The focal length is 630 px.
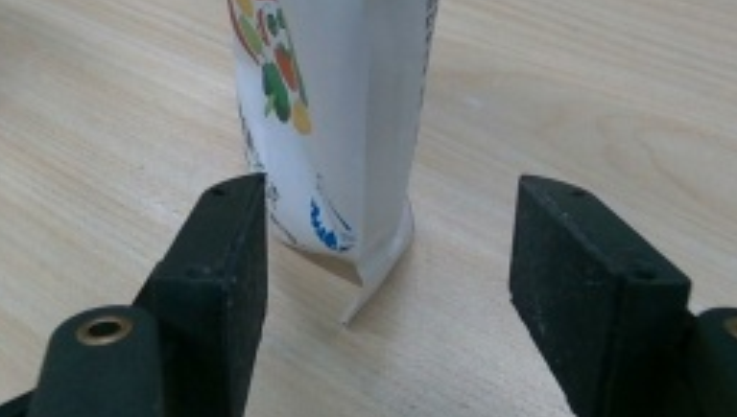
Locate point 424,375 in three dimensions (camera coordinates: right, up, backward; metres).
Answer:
(0.013, -0.040, -0.154)

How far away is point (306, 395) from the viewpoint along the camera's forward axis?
15.0cm

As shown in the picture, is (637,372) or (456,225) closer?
(637,372)

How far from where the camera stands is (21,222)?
6.88 inches

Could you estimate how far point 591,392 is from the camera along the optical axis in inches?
3.13

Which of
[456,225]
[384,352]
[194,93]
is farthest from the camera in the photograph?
[194,93]

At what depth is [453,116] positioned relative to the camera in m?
0.205

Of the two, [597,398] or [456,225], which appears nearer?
[597,398]

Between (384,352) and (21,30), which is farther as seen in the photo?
(21,30)

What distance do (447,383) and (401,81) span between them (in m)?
0.086

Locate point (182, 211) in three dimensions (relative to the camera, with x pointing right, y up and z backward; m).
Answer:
(-0.054, -0.001, -0.180)

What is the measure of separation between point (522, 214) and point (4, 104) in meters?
0.182

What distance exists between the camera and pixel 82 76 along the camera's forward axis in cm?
21.2

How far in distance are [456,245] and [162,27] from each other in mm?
139

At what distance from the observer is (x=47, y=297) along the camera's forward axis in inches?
6.36

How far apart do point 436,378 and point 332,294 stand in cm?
3.4

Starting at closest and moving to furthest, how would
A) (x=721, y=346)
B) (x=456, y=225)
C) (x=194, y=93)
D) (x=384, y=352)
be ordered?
1. (x=721, y=346)
2. (x=384, y=352)
3. (x=456, y=225)
4. (x=194, y=93)

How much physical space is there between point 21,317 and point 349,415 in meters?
0.088

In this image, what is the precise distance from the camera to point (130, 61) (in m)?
0.217

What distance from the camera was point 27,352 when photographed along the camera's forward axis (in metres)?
0.152

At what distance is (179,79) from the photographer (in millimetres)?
212

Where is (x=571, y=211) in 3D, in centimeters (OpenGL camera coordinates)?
(2.8, 0.0, -8.9)

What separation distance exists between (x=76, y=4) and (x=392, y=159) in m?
0.194
